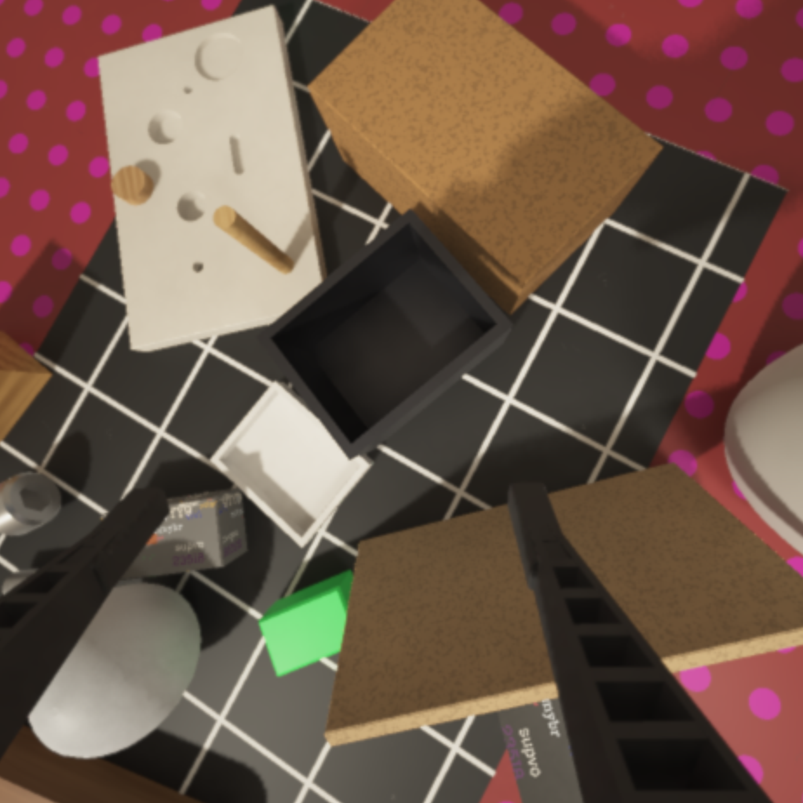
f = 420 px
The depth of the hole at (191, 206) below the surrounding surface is 1 centimetre.
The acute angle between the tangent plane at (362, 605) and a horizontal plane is 66 degrees.
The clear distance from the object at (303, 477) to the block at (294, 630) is 2 centimetres.
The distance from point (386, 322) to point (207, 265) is 11 centimetres.
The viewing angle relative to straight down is 9 degrees.
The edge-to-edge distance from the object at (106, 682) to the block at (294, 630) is 3 centimetres.
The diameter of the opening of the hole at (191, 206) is 2 centimetres.
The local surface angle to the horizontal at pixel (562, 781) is 0 degrees.
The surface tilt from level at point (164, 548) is 0 degrees.
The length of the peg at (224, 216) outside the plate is 6 centimetres.
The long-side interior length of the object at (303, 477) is 6 centimetres.
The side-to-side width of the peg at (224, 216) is 1 centimetre.
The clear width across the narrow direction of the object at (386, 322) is 6 centimetres.
